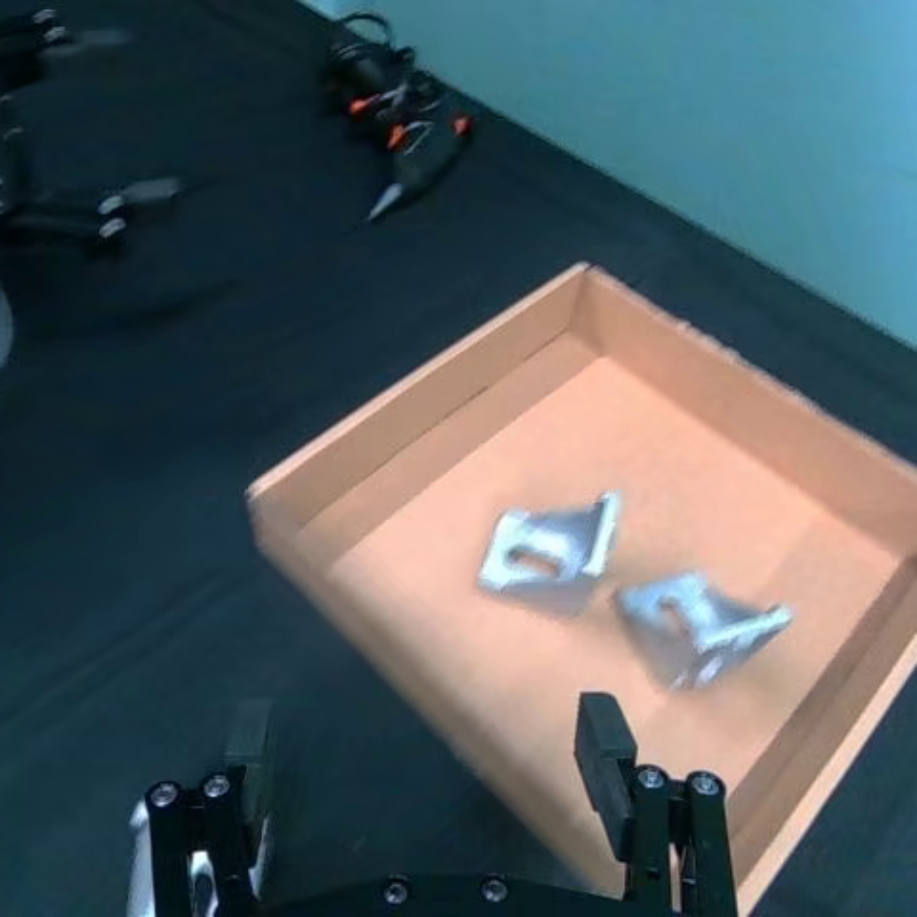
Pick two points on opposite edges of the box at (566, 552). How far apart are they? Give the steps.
Real size ≈ 20.1 cm
Edges: (356, 412), (860, 748)
Size in pixels = sqrt((860 - 356)^2 + (748 - 412)^2) = 606 px
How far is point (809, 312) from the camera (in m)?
0.41
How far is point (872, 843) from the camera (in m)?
0.25
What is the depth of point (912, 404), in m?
0.37
